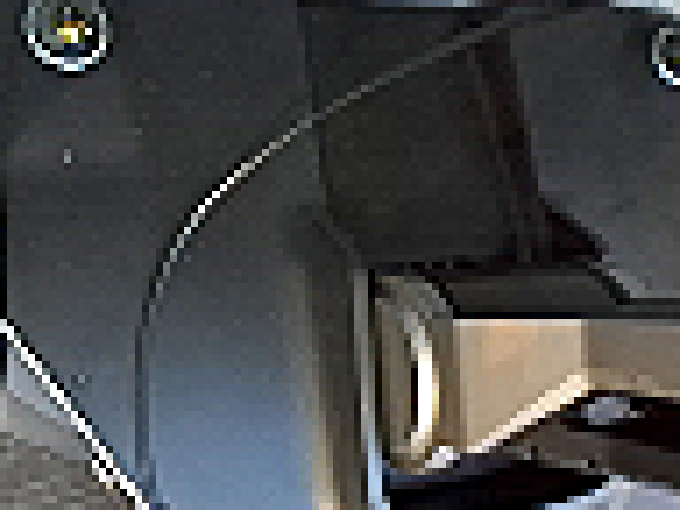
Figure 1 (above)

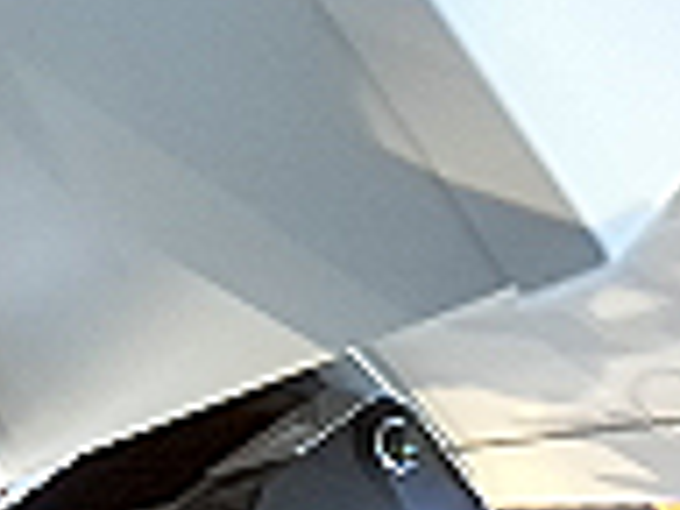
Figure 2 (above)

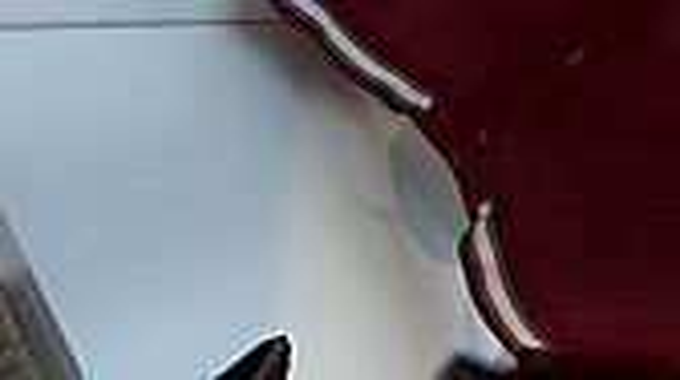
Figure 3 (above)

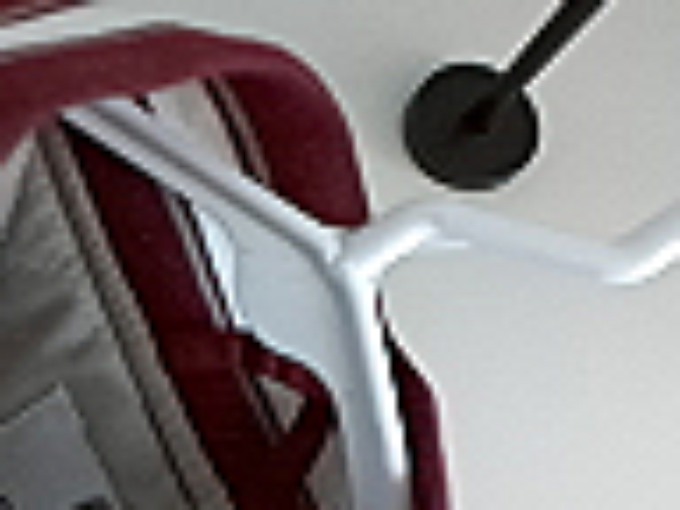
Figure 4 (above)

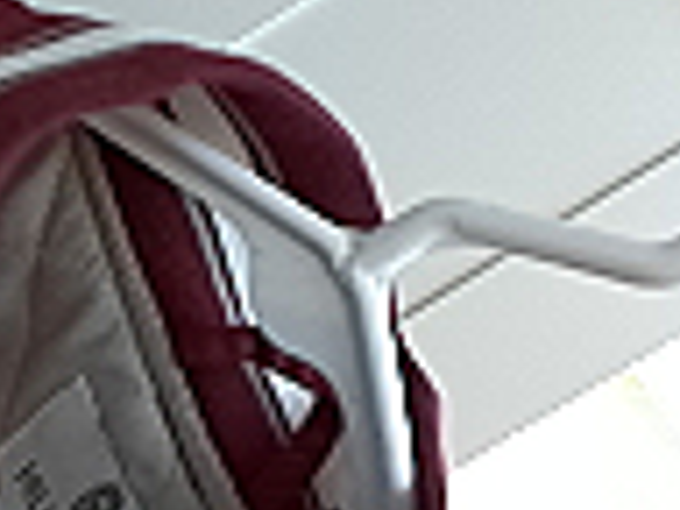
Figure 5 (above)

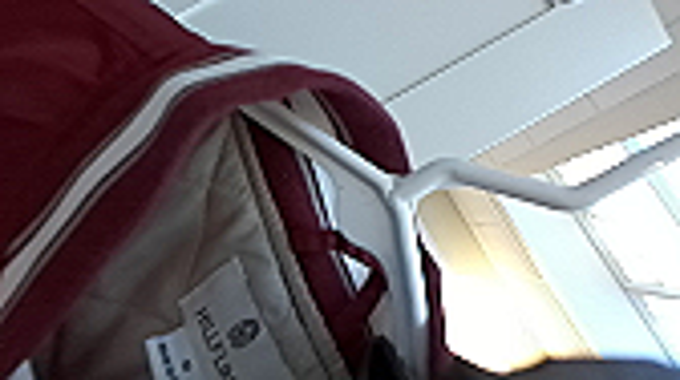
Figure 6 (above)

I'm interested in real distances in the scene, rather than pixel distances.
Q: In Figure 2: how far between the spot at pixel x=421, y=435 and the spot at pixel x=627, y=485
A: Approximately 21.1cm.
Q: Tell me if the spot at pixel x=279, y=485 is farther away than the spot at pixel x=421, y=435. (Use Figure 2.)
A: No
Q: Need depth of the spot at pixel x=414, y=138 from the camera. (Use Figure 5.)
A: 37.5cm or so.
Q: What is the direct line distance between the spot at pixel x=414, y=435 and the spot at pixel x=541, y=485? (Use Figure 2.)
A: Estimated: 17.3cm.
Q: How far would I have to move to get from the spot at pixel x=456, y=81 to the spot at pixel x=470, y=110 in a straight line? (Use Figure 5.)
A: The distance is about 1.8cm.
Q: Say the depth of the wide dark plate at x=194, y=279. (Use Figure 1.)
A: Approximately 40.8cm.
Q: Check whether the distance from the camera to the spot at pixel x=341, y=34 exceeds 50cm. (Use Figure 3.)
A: No
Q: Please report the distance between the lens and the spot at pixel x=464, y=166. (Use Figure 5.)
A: It's 37.6cm away.
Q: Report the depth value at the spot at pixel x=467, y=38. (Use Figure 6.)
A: Roughly 41.1cm from the viewpoint.
